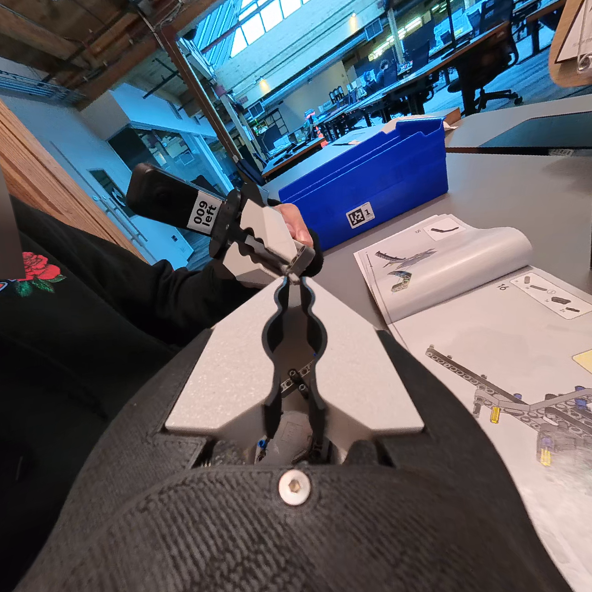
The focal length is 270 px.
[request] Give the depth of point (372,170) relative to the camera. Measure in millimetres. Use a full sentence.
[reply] From where the picture was taken, point (372,170) is about 397 millimetres away.
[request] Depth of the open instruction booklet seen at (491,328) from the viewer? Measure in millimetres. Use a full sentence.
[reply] From the viewpoint of this photo, the open instruction booklet seen at (491,328) is 199 millimetres away.
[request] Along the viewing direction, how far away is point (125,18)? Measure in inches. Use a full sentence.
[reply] Looking through the camera, point (125,18) is about 147.2 inches away.
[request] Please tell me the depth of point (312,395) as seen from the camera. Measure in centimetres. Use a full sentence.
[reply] The estimated depth of point (312,395) from the camera is 7.3 centimetres.
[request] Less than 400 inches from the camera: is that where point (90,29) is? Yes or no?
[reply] yes
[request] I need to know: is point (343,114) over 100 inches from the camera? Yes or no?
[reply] yes
